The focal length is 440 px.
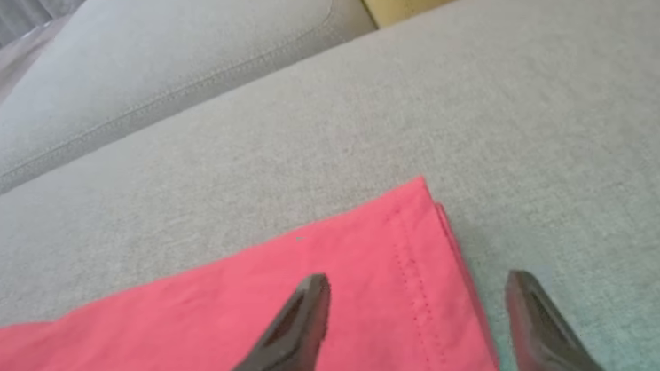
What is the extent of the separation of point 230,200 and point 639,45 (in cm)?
21.2

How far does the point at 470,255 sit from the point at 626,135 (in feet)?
0.27

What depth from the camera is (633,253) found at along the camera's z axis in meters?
0.12

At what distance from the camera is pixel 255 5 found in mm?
567

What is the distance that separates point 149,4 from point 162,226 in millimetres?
557

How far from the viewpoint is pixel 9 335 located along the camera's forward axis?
0.20 m

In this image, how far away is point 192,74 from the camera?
52.9 centimetres

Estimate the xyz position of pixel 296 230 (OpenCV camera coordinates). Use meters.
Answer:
(-0.013, 0.018, 0.180)

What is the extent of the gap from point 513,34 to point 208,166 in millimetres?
189

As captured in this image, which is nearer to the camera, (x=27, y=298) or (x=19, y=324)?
(x=19, y=324)

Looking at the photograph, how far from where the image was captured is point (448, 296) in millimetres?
126

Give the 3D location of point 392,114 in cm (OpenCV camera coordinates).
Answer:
(3.3, -3.7, 23.0)

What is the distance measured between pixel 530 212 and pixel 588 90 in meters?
0.08

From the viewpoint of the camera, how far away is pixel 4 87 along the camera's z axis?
262.8 centimetres

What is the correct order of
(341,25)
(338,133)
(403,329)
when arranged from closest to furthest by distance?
(403,329)
(338,133)
(341,25)

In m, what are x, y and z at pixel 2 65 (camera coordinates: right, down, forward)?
(-2.007, -0.725, 3.160)

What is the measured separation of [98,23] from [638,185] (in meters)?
0.78

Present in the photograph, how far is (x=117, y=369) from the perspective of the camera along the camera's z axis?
15.9 cm

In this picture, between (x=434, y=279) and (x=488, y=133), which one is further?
(x=488, y=133)

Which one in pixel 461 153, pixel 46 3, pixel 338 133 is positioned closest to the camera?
pixel 461 153

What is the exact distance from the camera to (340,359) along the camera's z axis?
127mm

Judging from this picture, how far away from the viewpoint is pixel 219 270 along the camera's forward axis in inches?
7.10

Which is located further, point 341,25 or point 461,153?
point 341,25
